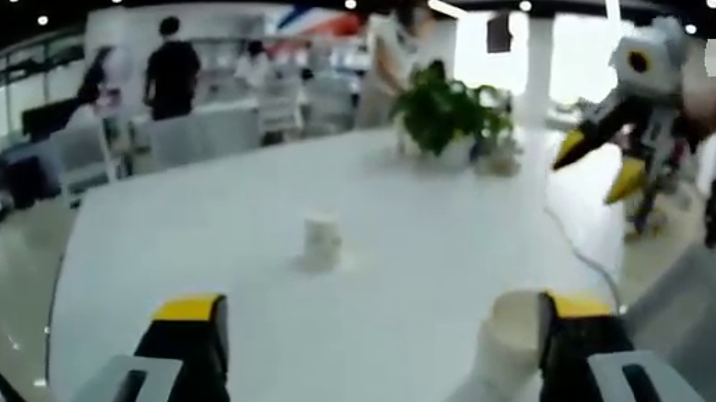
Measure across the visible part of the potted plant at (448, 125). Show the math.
True size ≈ 23.4 cm
Edges: (434, 156), (467, 87)
Size in pixels = √((467 - 434)² + (156 - 87)²) = 76 px
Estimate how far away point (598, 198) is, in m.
0.69
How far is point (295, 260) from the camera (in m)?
0.46
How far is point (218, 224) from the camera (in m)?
0.55
